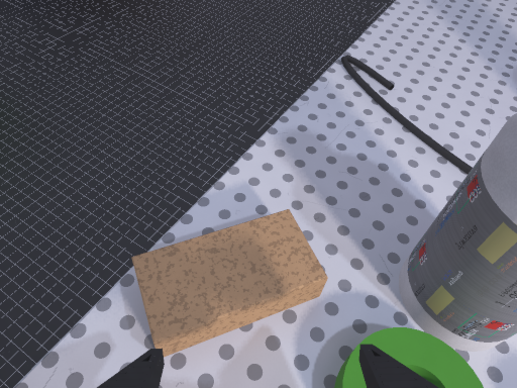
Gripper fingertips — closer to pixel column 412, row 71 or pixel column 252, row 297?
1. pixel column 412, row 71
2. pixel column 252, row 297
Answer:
2.
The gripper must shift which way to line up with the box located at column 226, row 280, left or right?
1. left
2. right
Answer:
1.
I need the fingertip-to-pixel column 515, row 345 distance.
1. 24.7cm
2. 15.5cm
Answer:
2.
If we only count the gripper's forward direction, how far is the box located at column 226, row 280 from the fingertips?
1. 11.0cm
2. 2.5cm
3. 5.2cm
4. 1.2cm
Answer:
3.
